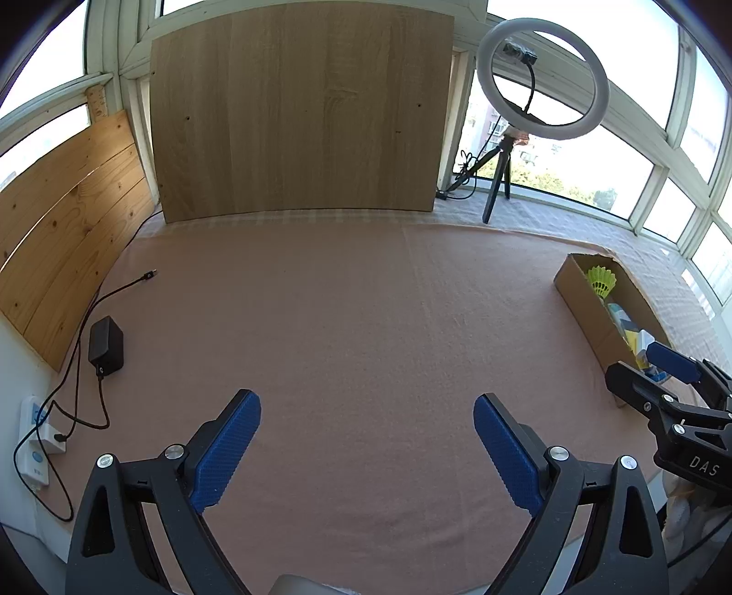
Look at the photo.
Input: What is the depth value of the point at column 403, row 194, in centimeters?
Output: 49.5 centimeters
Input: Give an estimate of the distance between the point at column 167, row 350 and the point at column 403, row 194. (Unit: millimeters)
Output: 465 millimeters
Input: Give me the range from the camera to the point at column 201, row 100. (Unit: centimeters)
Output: 32.1 centimeters
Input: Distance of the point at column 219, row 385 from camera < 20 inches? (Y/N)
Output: Y
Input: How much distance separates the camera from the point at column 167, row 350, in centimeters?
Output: 28.1 centimeters
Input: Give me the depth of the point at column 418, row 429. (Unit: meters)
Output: 0.255 meters
